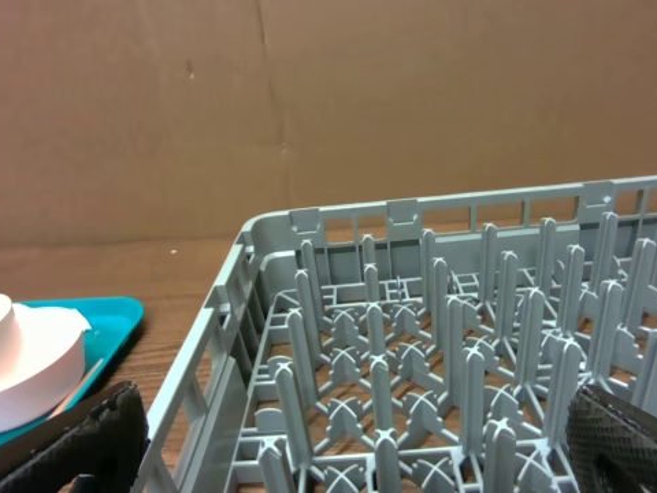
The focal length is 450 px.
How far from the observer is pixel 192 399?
0.251 m

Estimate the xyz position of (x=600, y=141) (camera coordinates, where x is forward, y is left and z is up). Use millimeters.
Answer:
(540, -345, 133)

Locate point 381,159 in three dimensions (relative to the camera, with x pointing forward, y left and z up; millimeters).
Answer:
(584, -70, 115)

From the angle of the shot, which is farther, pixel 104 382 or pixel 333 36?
pixel 333 36

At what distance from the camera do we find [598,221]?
0.403 meters

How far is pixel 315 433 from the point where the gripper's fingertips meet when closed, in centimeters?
24.2

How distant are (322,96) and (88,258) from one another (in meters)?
0.406

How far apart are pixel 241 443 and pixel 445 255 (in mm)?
252

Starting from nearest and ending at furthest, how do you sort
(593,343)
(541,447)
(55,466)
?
(55,466) → (541,447) → (593,343)

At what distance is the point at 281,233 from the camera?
1.438ft

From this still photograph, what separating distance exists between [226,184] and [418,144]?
0.267 meters

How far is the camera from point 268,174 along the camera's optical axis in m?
0.612

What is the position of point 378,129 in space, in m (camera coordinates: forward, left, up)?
(0.567, -0.065, 0.150)

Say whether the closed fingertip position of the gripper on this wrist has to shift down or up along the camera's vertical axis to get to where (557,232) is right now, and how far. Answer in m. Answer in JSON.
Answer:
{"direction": "up", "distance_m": 0.048}

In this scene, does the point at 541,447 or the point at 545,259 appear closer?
the point at 541,447

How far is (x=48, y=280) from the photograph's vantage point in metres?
0.607

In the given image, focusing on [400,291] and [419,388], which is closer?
[419,388]

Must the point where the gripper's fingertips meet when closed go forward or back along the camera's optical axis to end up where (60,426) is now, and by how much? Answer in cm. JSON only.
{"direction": "back", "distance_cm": 2.0}

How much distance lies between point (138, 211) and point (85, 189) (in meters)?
0.080

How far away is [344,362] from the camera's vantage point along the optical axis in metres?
0.359

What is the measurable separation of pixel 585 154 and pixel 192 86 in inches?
20.03

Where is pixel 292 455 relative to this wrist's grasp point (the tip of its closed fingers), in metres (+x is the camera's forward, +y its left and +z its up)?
(0.181, 0.028, -0.095)

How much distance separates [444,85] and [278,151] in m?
0.227

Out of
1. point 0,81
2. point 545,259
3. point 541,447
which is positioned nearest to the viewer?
point 541,447

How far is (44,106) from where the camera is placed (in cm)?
60.6

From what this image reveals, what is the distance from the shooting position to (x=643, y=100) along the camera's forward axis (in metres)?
0.512

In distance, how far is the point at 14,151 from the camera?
2.111ft
